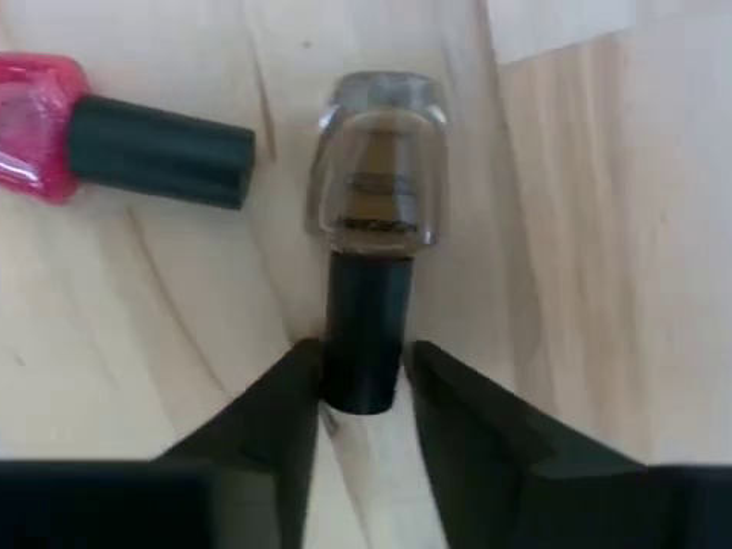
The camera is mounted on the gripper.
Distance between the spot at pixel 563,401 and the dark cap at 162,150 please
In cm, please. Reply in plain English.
It's about 10.3 cm.
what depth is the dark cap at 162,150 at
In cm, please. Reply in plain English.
It's 8.5 cm away.
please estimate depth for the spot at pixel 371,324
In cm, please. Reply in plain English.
About 9.4 cm from the camera.
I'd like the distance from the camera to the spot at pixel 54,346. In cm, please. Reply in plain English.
Roughly 10.9 cm from the viewpoint.
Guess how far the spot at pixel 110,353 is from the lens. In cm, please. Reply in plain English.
The depth is 11.0 cm.
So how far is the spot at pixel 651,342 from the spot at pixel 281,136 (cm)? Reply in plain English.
I get 9.4 cm.
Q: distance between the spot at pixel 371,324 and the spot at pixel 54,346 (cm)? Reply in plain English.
7.6 cm
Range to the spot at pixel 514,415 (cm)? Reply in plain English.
Roughly 7.2 cm from the viewpoint.
